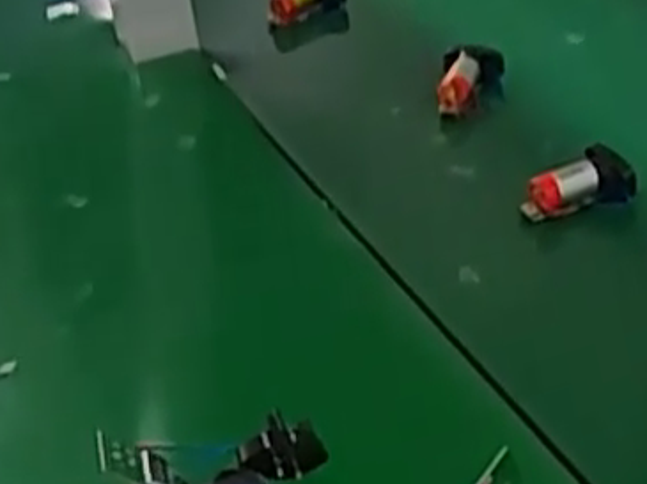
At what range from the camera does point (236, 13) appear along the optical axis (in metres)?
0.934

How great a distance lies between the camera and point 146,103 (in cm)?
65.4

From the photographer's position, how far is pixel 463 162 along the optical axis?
2.239 ft

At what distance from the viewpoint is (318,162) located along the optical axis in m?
0.825

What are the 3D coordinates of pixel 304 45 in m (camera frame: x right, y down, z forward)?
(-0.012, -0.125, 0.764)

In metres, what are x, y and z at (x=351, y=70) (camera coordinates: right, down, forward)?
(0.019, -0.113, 0.788)

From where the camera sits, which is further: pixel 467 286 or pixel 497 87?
pixel 497 87

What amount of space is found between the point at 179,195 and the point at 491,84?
7.05 inches

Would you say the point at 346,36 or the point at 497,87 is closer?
the point at 497,87

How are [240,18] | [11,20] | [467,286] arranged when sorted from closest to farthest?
[467,286]
[11,20]
[240,18]

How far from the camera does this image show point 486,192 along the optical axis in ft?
2.231

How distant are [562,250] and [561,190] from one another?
36 millimetres

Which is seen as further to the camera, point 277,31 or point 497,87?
point 277,31

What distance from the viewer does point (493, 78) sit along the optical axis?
0.645 metres

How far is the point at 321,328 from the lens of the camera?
1.601ft

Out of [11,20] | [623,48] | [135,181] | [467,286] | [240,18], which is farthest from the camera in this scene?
[240,18]

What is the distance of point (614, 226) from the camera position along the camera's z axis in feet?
1.720

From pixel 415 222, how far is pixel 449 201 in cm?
2.5

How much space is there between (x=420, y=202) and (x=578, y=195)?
0.168 meters

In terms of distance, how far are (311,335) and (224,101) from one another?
19.9cm

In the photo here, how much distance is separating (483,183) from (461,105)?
0.070 metres

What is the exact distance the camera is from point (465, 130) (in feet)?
2.202

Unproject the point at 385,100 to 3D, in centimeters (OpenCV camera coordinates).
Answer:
(4.2, -9.5, 80.4)
